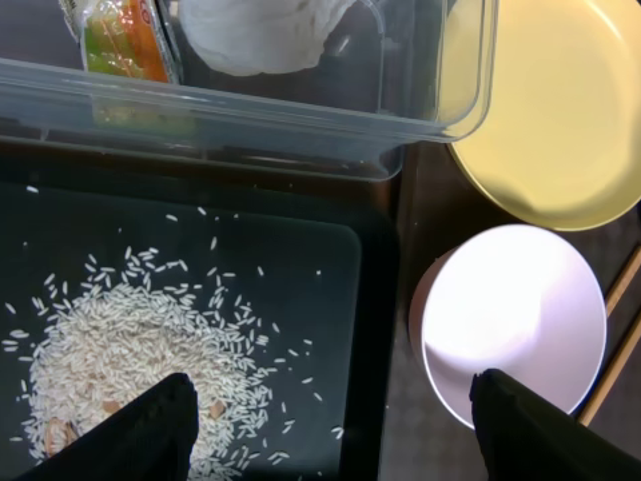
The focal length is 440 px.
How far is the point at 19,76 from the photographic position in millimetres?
144

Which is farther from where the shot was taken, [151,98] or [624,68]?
[624,68]

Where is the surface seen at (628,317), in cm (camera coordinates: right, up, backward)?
(22.8, -5.7, -31.3)

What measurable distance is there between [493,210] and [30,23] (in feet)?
0.97

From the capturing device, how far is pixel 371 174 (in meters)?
0.27

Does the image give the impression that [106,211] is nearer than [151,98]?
No

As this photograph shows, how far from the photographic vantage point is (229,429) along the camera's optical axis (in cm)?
25.1

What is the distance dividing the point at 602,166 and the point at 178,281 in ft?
0.99

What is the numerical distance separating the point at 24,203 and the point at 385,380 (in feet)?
0.74

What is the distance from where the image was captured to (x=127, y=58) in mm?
220

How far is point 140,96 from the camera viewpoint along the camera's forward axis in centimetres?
15.2

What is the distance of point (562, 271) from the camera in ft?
0.85

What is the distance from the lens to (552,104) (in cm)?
30.2

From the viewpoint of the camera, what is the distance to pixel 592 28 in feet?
1.01

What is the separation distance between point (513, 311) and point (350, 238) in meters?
0.12

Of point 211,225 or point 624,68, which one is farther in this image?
point 624,68

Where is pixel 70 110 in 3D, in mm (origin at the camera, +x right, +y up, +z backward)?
(-130, 67, -226)

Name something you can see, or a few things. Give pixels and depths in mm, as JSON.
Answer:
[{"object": "black tray", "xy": [289, 241], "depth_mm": 261}]
